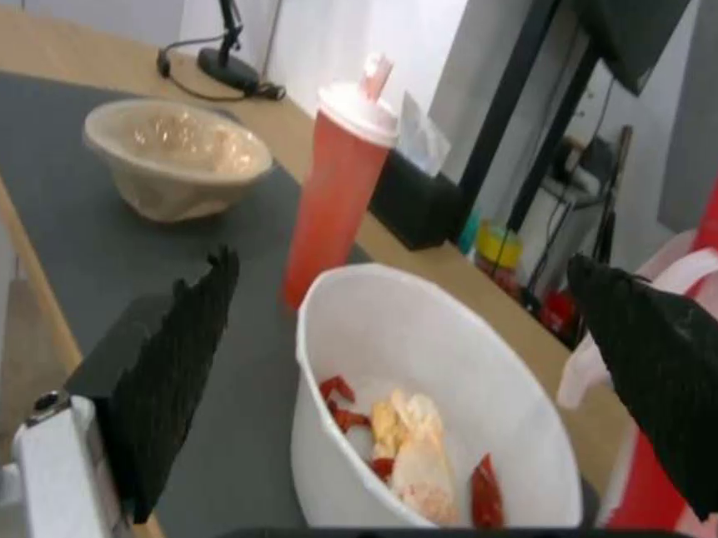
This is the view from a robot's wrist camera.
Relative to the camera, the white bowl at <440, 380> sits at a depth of 40.7 cm.
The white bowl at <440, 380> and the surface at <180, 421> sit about 33.9 cm from each other.
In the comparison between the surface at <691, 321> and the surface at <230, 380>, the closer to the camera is the surface at <691, 321>.
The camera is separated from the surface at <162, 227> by 49.1 cm.
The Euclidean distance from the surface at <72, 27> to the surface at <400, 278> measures 79.0 cm.
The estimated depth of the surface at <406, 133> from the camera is 74.6 cm.
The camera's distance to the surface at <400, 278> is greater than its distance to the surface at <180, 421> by 30.6 cm.
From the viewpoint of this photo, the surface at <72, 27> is 78.5 cm away.
